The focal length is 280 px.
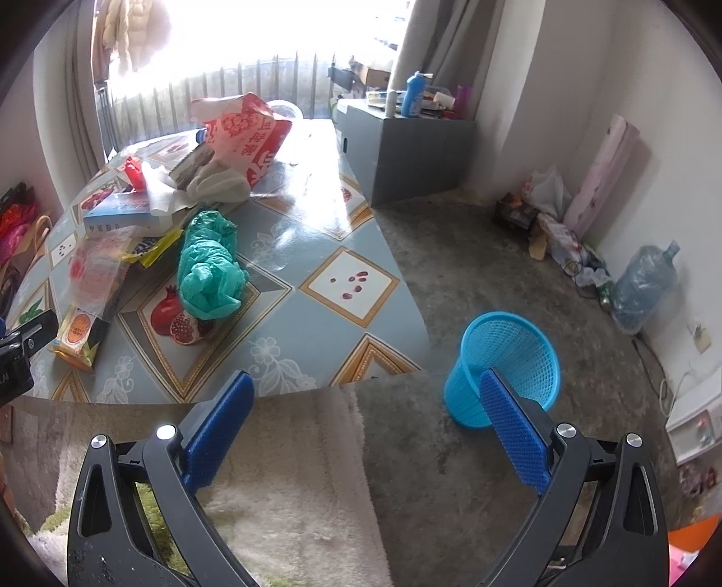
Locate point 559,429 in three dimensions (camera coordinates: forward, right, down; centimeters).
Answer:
(6.4, 5.8, 4.0)

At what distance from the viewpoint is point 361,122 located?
0.941 meters

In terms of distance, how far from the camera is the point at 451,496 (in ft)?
1.753

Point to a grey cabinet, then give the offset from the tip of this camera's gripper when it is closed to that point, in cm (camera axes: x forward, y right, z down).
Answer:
[405,153], offset (86.9, 14.7, -61.5)

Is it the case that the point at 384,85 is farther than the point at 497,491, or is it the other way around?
the point at 384,85

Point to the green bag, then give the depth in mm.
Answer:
(208, 267), 166 mm

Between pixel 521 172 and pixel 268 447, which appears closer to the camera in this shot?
pixel 268 447

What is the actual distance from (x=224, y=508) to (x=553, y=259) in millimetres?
1440

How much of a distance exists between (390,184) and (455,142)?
1.295 feet

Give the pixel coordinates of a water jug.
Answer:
(641,288)

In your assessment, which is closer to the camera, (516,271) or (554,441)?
(554,441)

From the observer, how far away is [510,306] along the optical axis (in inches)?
36.07

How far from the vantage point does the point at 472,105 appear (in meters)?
1.057

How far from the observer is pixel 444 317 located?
0.855 m

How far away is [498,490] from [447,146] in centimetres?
130.2

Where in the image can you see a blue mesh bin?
[505, 366]

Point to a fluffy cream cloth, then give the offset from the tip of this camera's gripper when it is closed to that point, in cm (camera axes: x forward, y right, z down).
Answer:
(288,488), offset (4.6, -6.4, 11.2)

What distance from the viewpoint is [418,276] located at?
0.948 meters

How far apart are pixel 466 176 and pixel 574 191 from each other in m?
0.633

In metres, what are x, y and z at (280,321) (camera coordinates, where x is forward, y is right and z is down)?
(0.199, -0.066, 0.017)

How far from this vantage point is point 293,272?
0.230 meters

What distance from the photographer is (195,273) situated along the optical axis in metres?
0.159
